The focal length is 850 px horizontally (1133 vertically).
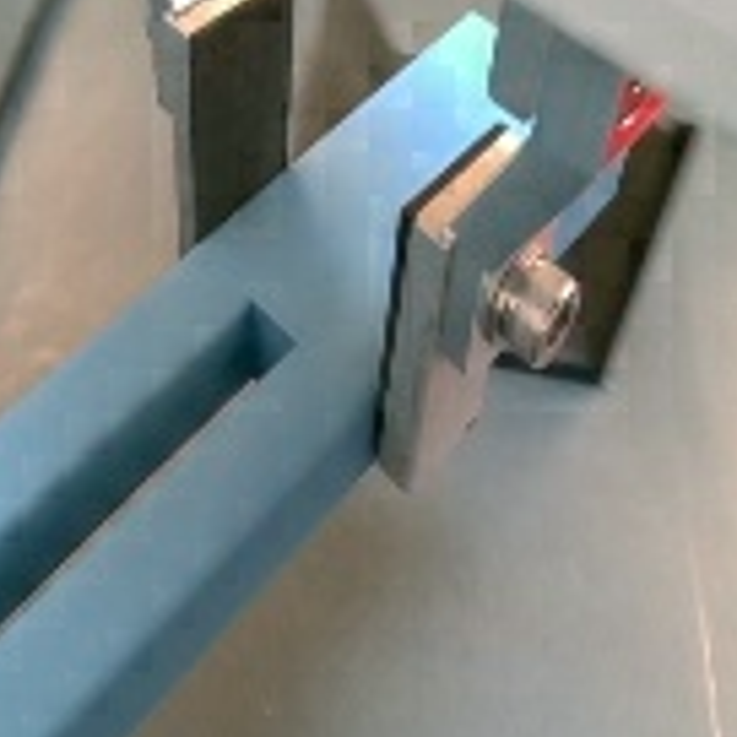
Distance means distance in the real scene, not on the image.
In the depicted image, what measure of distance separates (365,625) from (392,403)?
0.11 m

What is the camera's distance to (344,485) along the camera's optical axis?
141mm

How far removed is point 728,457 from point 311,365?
0.621 feet

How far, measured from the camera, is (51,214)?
302mm

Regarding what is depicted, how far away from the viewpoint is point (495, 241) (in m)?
0.11

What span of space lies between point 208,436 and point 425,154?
0.07 meters

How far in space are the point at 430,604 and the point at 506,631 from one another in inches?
0.85

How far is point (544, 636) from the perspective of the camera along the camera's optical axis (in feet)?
0.78

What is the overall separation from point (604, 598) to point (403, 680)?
0.06 meters

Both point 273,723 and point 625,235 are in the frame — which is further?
point 625,235

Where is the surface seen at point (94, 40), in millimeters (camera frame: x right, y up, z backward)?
(-115, 103, -358)

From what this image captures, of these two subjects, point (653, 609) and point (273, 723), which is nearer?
point (273, 723)

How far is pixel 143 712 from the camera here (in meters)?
0.12

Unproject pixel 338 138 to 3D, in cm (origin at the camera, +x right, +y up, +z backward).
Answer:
(-0.6, 3.3, -17.0)

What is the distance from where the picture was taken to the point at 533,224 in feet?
0.38

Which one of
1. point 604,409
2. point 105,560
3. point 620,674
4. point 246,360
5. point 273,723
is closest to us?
point 105,560

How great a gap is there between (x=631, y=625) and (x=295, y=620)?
3.73 inches

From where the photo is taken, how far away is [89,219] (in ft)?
0.99

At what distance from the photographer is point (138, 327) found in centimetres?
14.1

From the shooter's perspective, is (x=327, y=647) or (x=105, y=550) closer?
(x=105, y=550)

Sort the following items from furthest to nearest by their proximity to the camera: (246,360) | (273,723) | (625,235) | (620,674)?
(625,235)
(620,674)
(273,723)
(246,360)

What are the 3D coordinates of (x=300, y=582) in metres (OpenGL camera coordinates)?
(-0.019, -0.045, -0.236)

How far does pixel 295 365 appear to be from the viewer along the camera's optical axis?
139 mm
